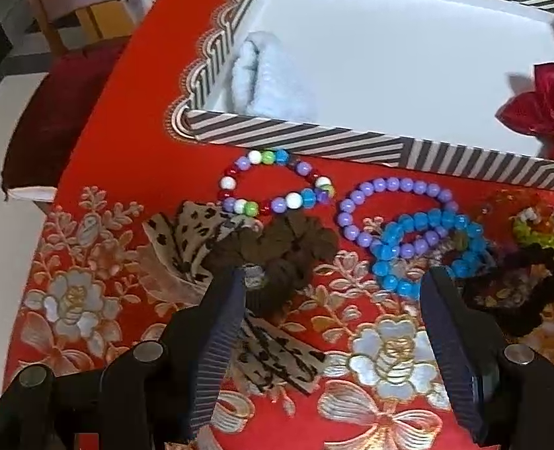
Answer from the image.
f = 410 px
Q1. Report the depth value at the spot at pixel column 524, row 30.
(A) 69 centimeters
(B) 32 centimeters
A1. (B)

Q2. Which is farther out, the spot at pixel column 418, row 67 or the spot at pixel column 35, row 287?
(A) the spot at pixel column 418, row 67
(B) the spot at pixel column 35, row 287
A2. (A)

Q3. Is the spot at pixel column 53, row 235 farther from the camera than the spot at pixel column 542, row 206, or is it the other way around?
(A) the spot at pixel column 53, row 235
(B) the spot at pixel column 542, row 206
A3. (A)

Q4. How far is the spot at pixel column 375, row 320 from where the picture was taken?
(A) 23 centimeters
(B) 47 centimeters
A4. (A)

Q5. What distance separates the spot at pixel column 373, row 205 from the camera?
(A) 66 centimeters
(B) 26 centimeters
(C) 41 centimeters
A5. (B)

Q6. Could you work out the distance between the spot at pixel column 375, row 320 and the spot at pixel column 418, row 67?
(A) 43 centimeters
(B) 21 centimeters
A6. (B)

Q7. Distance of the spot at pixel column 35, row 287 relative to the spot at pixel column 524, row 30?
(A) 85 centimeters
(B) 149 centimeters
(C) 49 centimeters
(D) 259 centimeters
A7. (C)

